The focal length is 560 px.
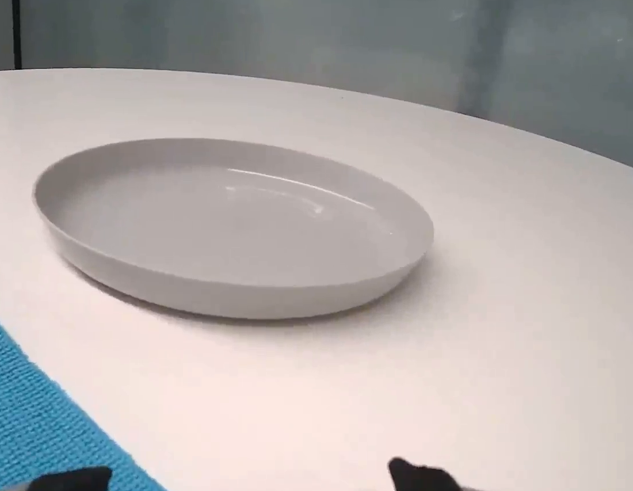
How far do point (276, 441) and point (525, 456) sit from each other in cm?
7.6

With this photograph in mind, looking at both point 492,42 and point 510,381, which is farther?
point 492,42

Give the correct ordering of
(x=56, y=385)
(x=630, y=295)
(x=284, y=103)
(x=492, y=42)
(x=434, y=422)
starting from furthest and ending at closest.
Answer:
1. (x=492, y=42)
2. (x=284, y=103)
3. (x=630, y=295)
4. (x=434, y=422)
5. (x=56, y=385)

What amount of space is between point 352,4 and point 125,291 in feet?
2.522

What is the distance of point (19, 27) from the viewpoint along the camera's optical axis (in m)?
1.120

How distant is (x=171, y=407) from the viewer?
0.157 m

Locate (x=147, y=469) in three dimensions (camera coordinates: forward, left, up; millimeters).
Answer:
(133, 42, -56)

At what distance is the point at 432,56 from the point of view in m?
0.838

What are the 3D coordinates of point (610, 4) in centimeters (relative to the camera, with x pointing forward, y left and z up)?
(71.4, -37.0, 30.7)

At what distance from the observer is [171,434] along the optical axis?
0.480 feet

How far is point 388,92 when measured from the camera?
881 millimetres

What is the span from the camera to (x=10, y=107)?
44.2 cm

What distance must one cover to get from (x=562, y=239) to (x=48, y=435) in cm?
31.5

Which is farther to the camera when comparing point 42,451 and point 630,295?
point 630,295

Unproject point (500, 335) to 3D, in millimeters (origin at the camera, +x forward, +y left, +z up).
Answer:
(230, -76, -35)

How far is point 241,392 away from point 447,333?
0.094m

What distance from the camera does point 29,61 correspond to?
1143 millimetres

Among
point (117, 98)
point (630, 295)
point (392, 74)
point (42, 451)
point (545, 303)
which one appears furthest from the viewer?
point (392, 74)

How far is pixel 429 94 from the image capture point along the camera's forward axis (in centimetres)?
85.6

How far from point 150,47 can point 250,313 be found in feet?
3.134

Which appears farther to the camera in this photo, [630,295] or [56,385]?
[630,295]

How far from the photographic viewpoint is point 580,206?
431 millimetres

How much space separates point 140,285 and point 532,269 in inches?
8.08
